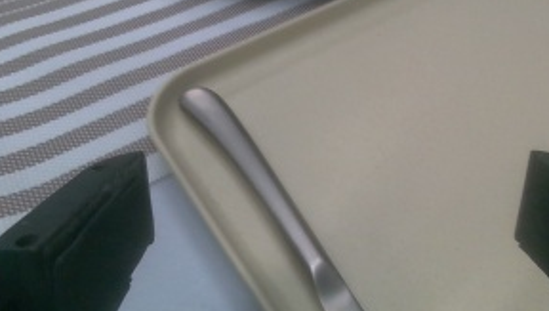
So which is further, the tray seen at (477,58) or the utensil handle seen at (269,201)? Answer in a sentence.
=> Ranking the tray seen at (477,58) and the utensil handle seen at (269,201) by depth, the farther comes out as the tray.
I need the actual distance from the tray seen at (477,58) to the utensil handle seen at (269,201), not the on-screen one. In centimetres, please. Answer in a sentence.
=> The 3D distance between the tray seen at (477,58) and the utensil handle seen at (269,201) comes to 14.3 cm.
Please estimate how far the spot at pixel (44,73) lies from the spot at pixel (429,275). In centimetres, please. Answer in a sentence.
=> The distance of the spot at pixel (44,73) from the spot at pixel (429,275) is about 20.9 cm.
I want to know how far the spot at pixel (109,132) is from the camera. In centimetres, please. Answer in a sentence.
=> The spot at pixel (109,132) lies at roughly 19.6 cm from the camera.
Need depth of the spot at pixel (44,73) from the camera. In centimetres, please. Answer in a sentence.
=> From the viewpoint of this photo, the spot at pixel (44,73) is 21.9 cm away.
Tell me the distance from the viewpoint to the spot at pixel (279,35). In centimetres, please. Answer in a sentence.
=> Judging by eye, the spot at pixel (279,35) is 21.9 cm from the camera.
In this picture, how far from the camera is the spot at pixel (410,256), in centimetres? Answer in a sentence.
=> Measured from the camera, the spot at pixel (410,256) is 15.8 cm away.
